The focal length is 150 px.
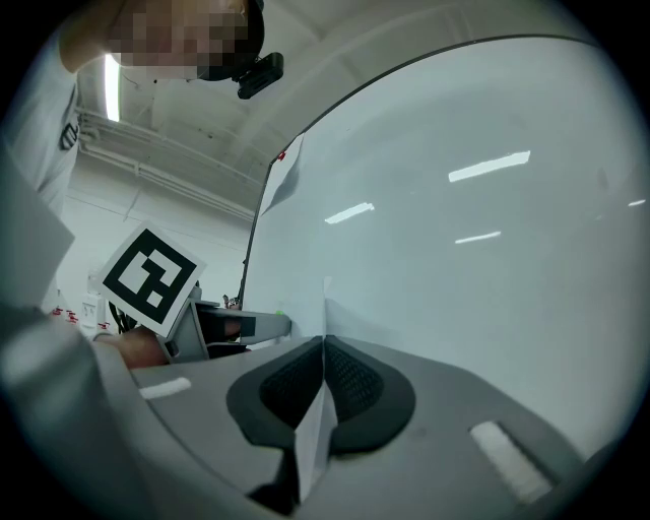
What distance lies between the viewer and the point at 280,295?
0.217m

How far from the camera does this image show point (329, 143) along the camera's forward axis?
23.3cm

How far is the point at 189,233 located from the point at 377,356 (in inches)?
129.45

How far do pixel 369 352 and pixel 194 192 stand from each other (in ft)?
10.879

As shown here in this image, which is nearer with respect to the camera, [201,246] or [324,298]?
[324,298]

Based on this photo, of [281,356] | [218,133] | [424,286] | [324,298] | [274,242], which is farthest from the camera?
[218,133]

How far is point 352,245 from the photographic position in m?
0.150

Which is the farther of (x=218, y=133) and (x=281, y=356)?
(x=218, y=133)

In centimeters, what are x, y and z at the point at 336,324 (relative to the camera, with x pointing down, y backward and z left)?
(6.3, -14.0, -1.0)

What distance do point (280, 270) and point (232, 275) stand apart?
2.946 meters

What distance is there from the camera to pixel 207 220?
8.023 ft

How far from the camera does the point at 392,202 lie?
0.131 meters

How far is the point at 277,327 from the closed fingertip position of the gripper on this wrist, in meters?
0.080

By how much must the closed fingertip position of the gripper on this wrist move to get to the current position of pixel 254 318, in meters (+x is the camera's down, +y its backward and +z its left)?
(0.007, -0.034, 0.065)

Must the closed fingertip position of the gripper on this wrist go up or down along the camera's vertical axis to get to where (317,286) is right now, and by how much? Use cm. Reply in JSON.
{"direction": "up", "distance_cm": 2.1}

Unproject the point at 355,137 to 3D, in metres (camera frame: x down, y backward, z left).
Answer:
(-0.179, -0.190, -0.044)

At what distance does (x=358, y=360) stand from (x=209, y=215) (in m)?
3.400

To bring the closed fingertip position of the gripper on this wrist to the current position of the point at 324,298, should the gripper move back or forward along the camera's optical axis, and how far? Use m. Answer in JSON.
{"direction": "forward", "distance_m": 0.052}

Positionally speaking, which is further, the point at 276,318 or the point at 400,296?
the point at 276,318

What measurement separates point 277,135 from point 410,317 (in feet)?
9.759

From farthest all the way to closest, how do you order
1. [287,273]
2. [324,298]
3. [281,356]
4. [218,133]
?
[218,133]
[287,273]
[324,298]
[281,356]

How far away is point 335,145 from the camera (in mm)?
218

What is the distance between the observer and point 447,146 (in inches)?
3.94

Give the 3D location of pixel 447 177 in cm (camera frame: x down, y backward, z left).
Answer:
(-6.8, -9.9, -10.1)

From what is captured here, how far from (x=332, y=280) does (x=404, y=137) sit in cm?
17.9

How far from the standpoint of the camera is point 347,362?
7.7 cm

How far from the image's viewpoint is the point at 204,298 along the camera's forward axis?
7.279ft
